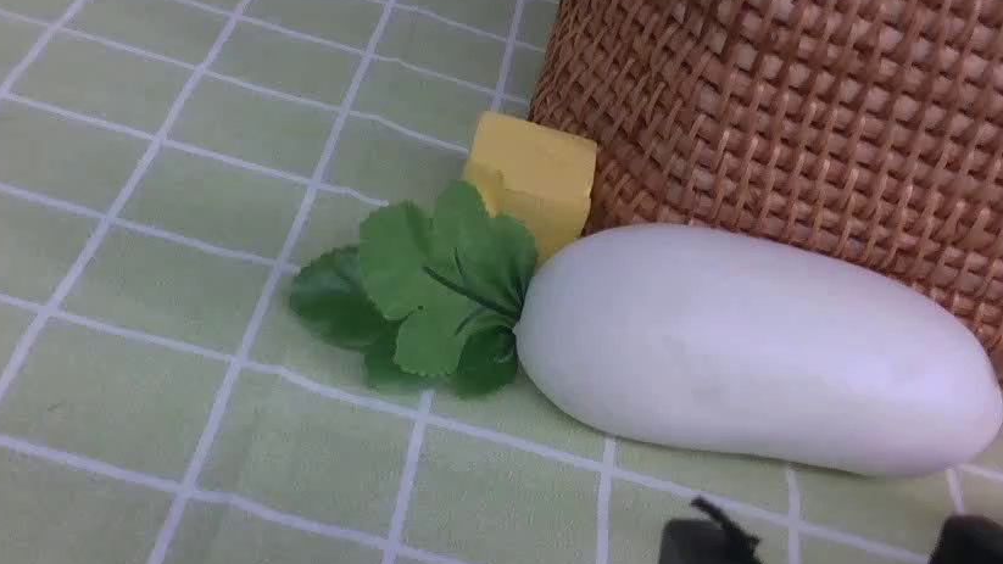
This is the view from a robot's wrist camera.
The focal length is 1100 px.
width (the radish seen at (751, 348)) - 0.051 m.
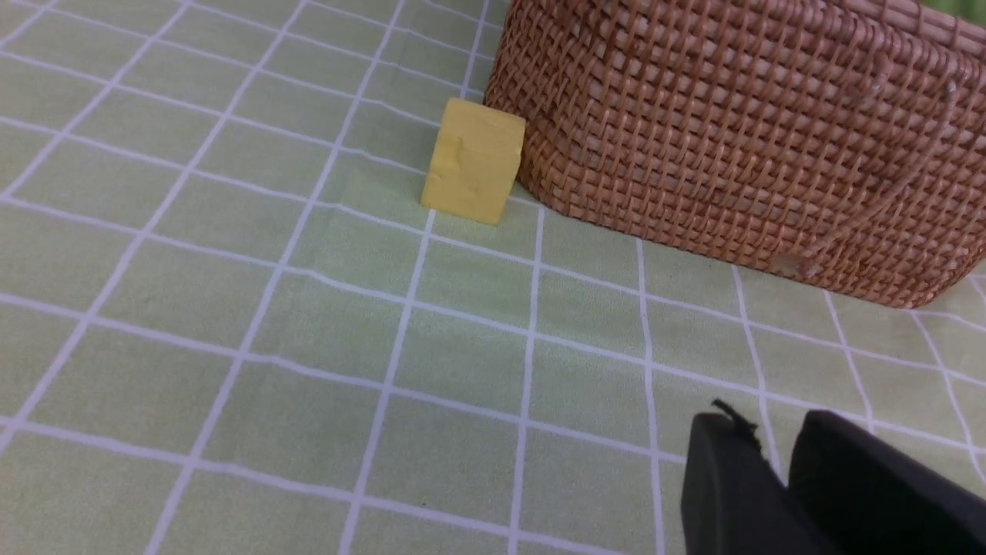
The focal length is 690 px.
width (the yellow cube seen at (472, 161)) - 0.034 m.
